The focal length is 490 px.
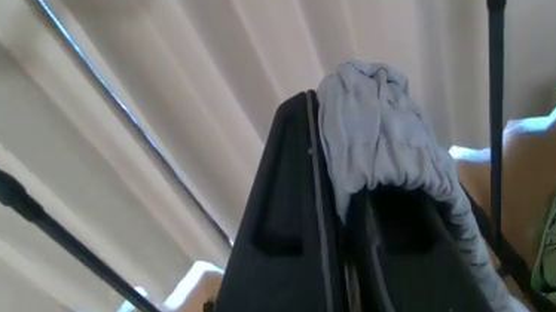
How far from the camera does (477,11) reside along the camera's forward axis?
0.99 meters

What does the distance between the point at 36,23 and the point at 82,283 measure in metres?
0.78

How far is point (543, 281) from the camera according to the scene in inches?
30.65

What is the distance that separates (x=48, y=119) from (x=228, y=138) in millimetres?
358

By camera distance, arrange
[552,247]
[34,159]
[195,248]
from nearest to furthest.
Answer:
[552,247]
[34,159]
[195,248]

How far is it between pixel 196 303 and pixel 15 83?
2.587ft

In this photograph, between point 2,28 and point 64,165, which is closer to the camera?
point 2,28

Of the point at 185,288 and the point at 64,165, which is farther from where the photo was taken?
the point at 185,288

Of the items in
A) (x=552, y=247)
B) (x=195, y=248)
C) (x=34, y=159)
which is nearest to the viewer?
(x=552, y=247)

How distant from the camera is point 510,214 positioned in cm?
123.3

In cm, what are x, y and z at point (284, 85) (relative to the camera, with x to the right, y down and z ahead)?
(1.2, -15.0, 101.6)

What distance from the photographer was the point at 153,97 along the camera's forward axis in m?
0.92

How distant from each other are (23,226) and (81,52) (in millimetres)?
492

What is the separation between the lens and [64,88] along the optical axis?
868mm

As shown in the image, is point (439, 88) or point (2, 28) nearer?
point (2, 28)

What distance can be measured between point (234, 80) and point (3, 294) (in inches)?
33.59

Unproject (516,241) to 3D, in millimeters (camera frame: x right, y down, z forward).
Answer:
(582, 208, 1189)

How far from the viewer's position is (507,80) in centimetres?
118.1

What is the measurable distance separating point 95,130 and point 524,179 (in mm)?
1066

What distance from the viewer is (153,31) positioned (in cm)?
84.8

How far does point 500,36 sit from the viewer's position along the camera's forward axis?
71.3 cm

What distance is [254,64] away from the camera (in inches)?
37.88

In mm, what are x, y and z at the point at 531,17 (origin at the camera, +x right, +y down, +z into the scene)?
(562, -310, 1052)
